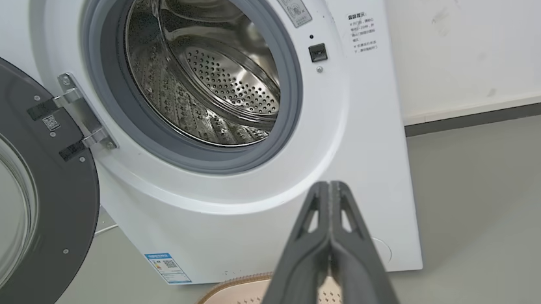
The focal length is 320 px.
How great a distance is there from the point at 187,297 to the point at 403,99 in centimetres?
86.5

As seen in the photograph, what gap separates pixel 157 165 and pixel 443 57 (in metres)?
0.84

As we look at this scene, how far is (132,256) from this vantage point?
3.477ft

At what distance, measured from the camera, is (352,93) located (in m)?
0.45

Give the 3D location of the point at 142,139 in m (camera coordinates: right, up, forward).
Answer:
(-0.224, 0.021, 0.617)

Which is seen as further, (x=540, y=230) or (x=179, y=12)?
(x=179, y=12)

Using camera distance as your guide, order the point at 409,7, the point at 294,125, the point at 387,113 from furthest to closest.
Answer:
1. the point at 409,7
2. the point at 294,125
3. the point at 387,113

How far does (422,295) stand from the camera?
0.58 m

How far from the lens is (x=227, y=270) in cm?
73.7

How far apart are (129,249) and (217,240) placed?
0.56 metres

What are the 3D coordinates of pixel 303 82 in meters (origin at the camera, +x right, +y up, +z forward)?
(0.048, 0.101, 0.478)

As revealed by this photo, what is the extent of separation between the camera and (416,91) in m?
1.01

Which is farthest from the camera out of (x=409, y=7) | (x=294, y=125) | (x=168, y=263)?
(x=409, y=7)

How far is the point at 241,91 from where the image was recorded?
3.057 feet

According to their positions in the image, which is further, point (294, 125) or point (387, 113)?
point (294, 125)

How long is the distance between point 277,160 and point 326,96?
0.486 feet

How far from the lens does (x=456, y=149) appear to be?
928 millimetres

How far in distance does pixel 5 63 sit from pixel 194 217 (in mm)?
370

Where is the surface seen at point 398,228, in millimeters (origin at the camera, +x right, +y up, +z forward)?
(230, -138, 552)

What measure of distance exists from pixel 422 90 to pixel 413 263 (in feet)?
2.05

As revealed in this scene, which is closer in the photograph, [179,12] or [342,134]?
[342,134]

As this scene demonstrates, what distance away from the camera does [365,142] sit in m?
0.48

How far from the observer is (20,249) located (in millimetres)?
527
